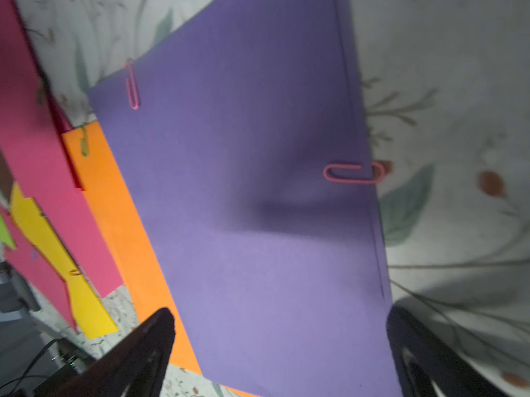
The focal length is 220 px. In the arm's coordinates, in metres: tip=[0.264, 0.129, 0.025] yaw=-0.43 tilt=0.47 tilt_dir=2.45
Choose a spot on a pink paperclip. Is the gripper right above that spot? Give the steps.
Pink paperclip: at (132, 87)
Going straight down, the gripper lands at: (304, 288)
Gap right in the picture ≈ -0.105 m
Gap up in the picture ≈ 0.090 m
Picture right, in the arm's axes = (cos(yaw), sin(yaw)) = (cos(-0.43), sin(-0.43)) = (0.909, -0.417)
Picture up, in the arm's axes = (-sin(yaw), cos(yaw)) = (0.417, 0.909)
Move = gap right × picture right + gap up × picture up = -0.105 × (0.909, -0.417) + 0.090 × (0.417, 0.909) = (-0.058, 0.126) m
New position = tip + move = (0.264, 0.129) + (-0.058, 0.126) = (0.206, 0.255) m
Distance to move = √((-0.058)² + 0.126²) = 0.139 m
Lined up (within 0.02 m)? 0.139 ≥ 0.02, so no
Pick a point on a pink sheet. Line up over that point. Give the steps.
Pink sheet: at (23, 131)
Going straight down, the gripper lands at: (304, 288)
Gap right in the picture ≈ -0.276 m
Gap up in the picture ≈ 0.062 m
Picture right, in the arm's axes = (cos(yaw), sin(yaw)) = (cos(-0.43), sin(-0.43)) = (0.909, -0.417)
Picture up, in the arm's axes = (-sin(yaw), cos(yaw)) = (0.417, 0.909)
Move = gap right × picture right + gap up × picture up = -0.276 × (0.909, -0.417) + 0.062 × (0.417, 0.909) = (-0.225, 0.171) m
New position = tip + move = (0.264, 0.129) + (-0.225, 0.171) = (0.039, 0.300) m
Distance to move = √((-0.225)² + 0.171²) = 0.283 m
Lined up already (within 0.02 m)? 0.283 ≥ 0.02, so no
